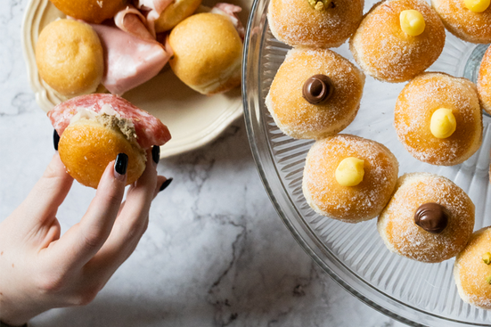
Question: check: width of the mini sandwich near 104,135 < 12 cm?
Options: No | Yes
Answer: Yes

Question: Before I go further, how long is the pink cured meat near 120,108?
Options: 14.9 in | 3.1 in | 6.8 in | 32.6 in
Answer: 3.1 in

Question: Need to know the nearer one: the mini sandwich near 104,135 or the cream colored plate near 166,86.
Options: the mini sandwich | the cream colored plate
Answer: the mini sandwich

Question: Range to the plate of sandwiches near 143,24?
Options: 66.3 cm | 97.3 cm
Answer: 66.3 cm

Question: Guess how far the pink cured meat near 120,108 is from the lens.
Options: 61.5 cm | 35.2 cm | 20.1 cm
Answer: 61.5 cm

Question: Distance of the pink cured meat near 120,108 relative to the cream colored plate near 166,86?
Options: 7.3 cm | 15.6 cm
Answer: 7.3 cm

